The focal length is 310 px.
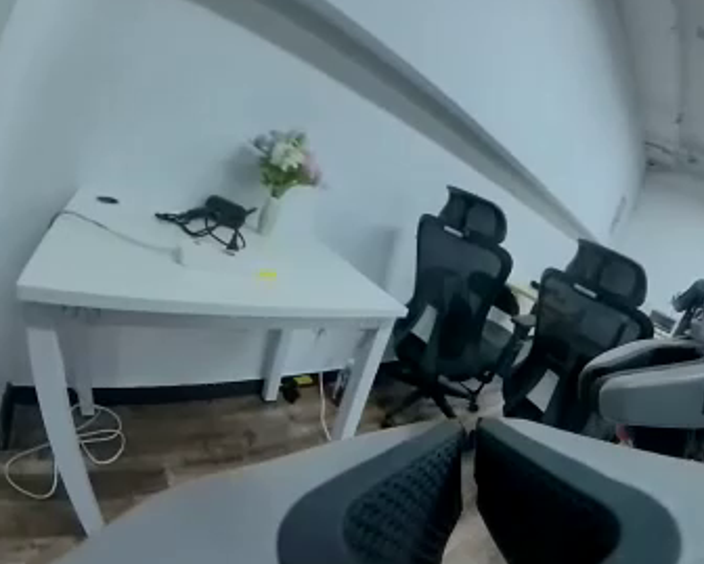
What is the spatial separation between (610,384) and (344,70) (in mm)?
1276

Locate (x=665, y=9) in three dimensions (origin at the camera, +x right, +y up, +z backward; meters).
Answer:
(2.042, 2.038, -1.029)

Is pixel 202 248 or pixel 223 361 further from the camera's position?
pixel 223 361

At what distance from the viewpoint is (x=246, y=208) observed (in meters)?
1.150

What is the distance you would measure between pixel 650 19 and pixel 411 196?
2.479 metres

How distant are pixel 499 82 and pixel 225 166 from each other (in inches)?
49.43

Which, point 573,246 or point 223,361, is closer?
point 223,361

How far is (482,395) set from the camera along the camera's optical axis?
191.0 centimetres

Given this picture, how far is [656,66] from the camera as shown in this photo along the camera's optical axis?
157.5 centimetres

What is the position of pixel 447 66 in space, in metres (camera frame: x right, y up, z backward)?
(0.325, 0.876, -1.078)

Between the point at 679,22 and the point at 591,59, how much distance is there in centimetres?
98.0

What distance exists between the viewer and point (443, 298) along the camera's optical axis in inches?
53.77

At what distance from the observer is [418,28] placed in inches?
37.49

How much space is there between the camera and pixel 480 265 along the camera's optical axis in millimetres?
1165

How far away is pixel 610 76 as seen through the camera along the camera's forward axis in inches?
67.17

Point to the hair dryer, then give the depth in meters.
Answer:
(227, 212), 1.010 meters

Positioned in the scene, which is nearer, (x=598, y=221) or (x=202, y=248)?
(x=202, y=248)

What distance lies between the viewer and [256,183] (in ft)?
3.707
